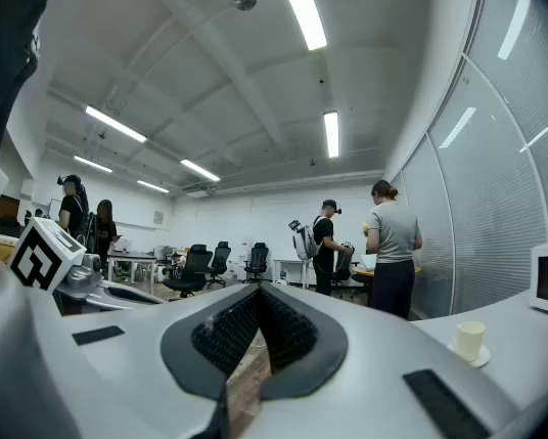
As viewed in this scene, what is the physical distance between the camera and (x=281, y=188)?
4.251 m

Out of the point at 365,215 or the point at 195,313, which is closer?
the point at 195,313

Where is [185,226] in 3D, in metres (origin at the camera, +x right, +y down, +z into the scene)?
(-3.238, 0.302, 5.157)

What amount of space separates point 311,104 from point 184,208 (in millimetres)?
5374

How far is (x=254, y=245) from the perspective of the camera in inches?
164.87

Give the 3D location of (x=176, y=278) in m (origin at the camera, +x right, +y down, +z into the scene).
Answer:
(-1.709, 1.087, 2.369)

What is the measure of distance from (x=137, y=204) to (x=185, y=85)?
4.723 meters

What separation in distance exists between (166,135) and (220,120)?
154.5 centimetres

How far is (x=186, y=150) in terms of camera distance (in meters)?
3.669

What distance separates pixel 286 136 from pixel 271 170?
1179mm

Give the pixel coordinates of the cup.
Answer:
(469, 340)

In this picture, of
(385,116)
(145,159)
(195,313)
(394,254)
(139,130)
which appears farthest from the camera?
(145,159)

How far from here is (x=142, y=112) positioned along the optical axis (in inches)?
85.40

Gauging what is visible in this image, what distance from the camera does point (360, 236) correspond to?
3411mm

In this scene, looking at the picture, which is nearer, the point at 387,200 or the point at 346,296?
the point at 387,200

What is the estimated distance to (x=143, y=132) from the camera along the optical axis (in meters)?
2.763

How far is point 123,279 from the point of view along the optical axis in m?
2.528

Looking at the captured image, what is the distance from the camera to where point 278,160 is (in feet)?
14.045
